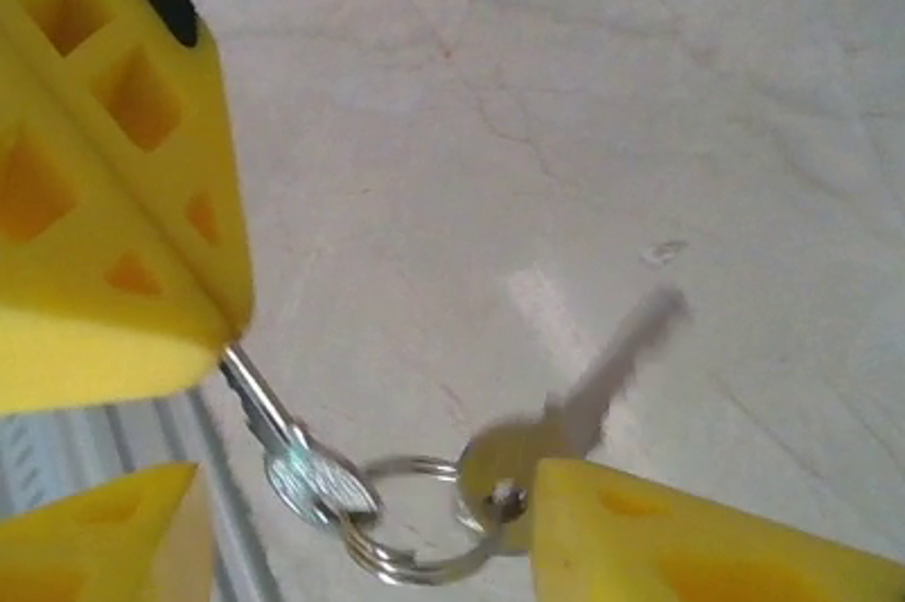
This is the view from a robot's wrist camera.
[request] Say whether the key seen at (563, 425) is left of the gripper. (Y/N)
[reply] N.
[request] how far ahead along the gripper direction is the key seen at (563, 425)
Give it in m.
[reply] 0.103 metres.
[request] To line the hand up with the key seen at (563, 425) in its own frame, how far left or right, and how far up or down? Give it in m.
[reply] 0.050 metres right and 0.081 metres down.
